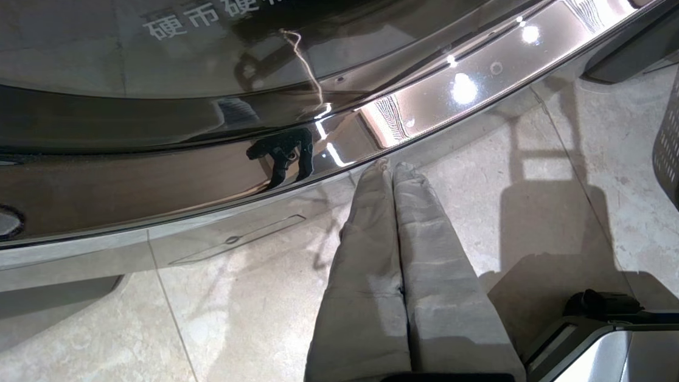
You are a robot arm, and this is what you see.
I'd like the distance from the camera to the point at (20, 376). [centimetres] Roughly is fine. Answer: 62 cm
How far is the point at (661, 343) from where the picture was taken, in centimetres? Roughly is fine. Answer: 35 cm
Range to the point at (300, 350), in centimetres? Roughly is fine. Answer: 61 cm
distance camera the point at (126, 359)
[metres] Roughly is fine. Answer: 0.62 m
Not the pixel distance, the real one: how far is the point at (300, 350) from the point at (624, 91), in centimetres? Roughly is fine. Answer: 67 cm
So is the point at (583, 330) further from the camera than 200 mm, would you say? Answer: Yep
